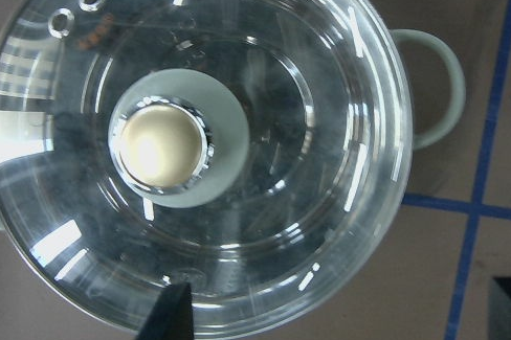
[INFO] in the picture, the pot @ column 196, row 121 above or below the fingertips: above
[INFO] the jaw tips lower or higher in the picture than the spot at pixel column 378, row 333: higher
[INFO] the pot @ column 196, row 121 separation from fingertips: 9.7 centimetres
